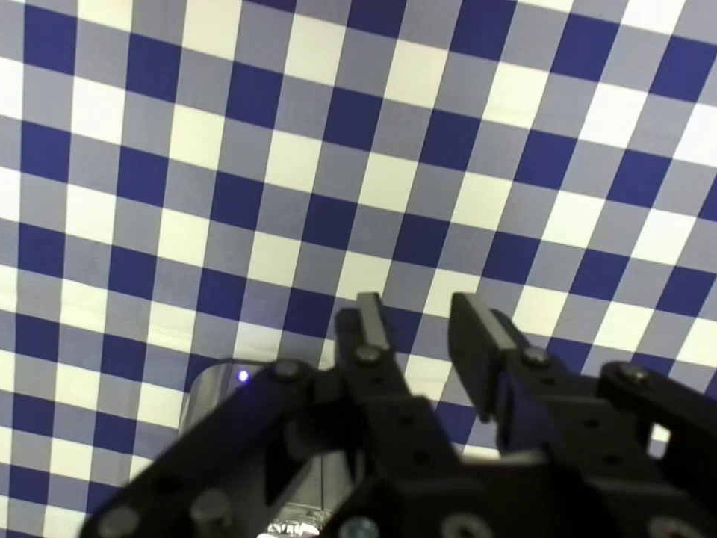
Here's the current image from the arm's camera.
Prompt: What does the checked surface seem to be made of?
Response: Fabric, or a cloth-like material

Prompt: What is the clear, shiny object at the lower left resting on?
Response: The clear, shiny object is on the checked cloth.

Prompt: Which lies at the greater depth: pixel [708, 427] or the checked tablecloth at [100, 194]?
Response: checked tablecloth at [100, 194]

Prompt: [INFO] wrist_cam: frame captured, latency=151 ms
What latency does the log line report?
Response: 151 ms

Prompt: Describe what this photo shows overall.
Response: A black mechanical gripper with visible screws reaches in from the bottom of the view, over a blue, grey and white checked cloth. A clear, shiny object is partly hidden behind the gripper at the lower left. The rest of the cloth looks bare.

